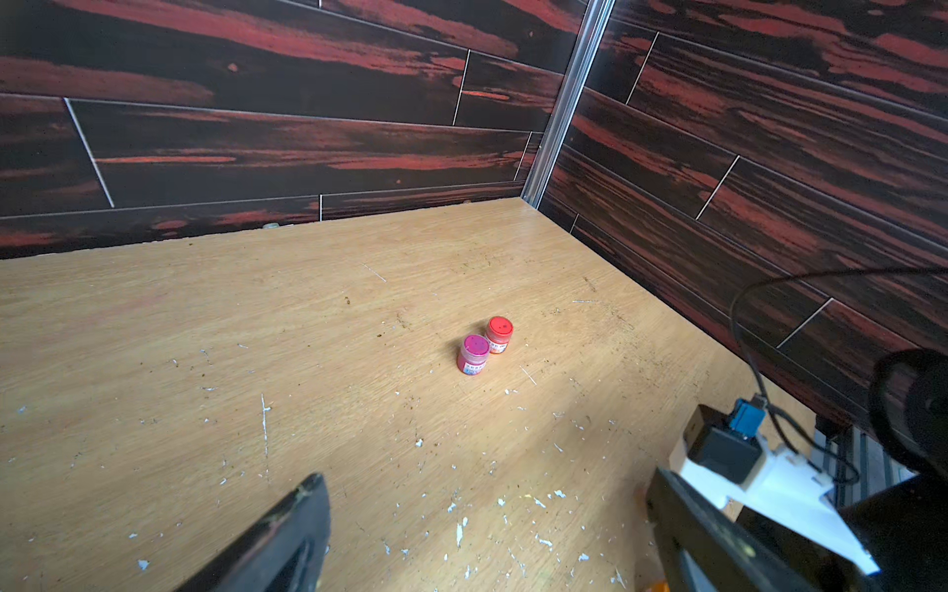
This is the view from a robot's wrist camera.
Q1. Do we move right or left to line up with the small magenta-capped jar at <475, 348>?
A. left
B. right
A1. A

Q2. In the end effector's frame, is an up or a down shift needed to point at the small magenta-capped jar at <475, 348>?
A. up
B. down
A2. B

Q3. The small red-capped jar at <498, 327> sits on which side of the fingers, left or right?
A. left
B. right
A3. B

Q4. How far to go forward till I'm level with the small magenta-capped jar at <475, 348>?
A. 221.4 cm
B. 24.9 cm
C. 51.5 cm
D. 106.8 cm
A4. B

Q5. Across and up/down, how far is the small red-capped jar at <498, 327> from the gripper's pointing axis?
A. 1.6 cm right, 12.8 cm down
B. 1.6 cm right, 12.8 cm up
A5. A

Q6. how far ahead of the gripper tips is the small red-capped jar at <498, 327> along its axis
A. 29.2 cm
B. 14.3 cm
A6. A

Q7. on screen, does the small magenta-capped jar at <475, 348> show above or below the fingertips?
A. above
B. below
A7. A

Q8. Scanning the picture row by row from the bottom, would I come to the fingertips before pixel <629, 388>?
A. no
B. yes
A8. B

